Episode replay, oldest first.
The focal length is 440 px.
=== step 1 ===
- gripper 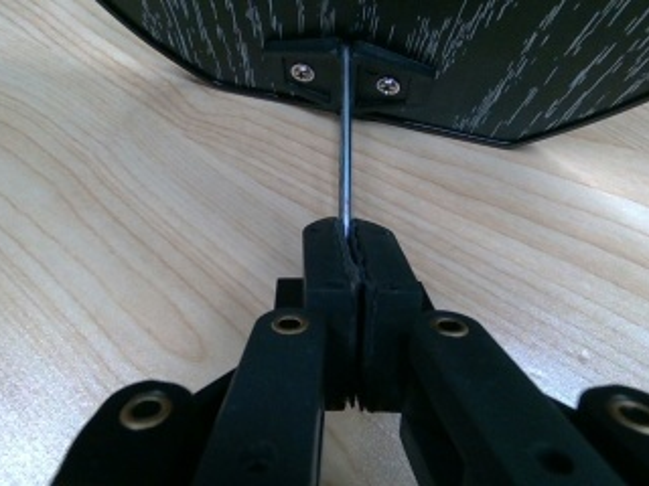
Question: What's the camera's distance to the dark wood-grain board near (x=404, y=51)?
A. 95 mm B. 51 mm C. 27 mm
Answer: A. 95 mm

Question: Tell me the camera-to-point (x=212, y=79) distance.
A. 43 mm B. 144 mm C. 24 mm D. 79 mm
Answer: B. 144 mm

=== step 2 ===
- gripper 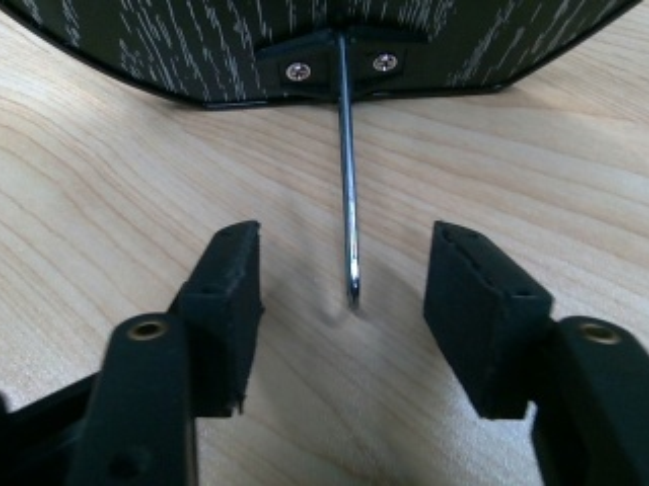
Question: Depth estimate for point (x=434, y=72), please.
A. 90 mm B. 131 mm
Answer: B. 131 mm

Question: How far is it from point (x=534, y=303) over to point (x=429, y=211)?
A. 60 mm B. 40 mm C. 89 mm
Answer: A. 60 mm

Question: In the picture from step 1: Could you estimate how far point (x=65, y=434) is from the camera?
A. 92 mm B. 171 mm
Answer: A. 92 mm

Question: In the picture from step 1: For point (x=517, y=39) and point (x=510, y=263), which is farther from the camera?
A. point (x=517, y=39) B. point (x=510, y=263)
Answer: B. point (x=510, y=263)

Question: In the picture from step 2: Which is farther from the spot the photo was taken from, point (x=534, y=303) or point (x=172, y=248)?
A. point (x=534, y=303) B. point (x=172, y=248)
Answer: B. point (x=172, y=248)

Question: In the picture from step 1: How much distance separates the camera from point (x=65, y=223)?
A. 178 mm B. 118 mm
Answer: B. 118 mm

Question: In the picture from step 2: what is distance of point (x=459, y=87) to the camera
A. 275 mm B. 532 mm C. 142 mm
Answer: C. 142 mm

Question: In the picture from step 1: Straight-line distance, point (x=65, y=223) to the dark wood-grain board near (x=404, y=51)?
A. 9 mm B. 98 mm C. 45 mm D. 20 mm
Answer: B. 98 mm

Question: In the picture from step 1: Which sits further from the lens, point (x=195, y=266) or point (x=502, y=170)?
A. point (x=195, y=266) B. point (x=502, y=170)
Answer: B. point (x=502, y=170)

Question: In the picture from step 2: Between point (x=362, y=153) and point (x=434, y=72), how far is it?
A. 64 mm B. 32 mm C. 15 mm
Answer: B. 32 mm

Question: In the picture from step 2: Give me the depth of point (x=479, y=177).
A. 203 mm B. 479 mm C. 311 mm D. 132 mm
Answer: D. 132 mm

